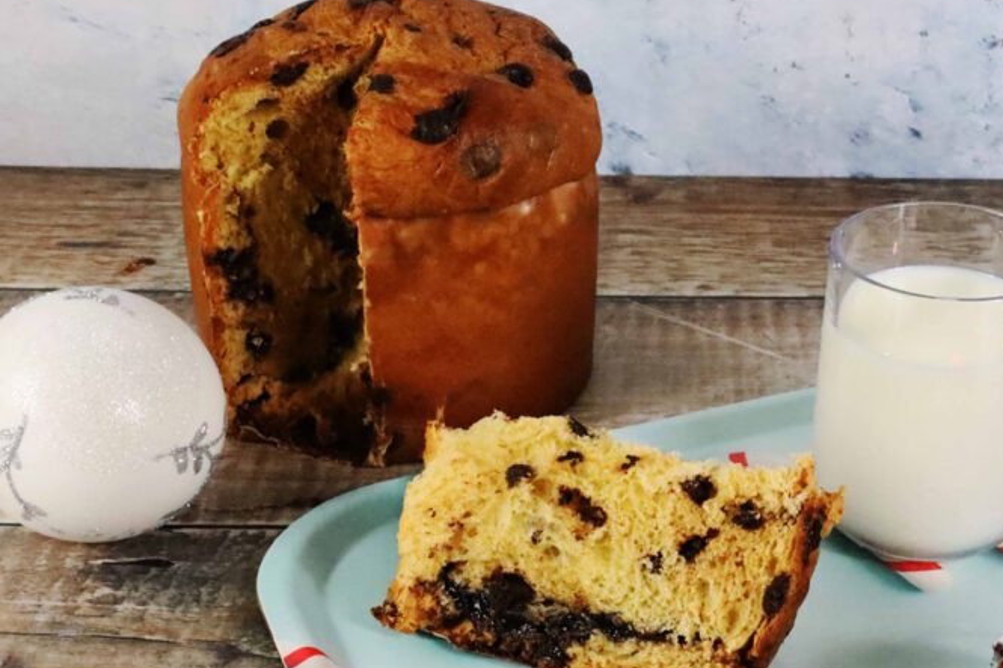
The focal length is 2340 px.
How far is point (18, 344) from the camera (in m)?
0.698
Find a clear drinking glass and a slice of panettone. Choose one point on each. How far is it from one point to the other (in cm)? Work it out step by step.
Clear drinking glass: at (937, 374), depth ~ 67.7 cm
Slice of panettone: at (605, 555), depth ~ 68.0 cm
Gap in the image plane ~ 10.9 cm
Depth gap = 68.0 - 67.7 = 0.3 cm
Distance = sqrt(gap in the image plane**2 + depth gap**2) = sqrt(10.9**2 + 0.3**2) = 10.9 cm
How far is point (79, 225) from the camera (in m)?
0.951
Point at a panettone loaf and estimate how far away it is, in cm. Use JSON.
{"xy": [392, 217], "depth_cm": 73.9}
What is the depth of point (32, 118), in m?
1.004
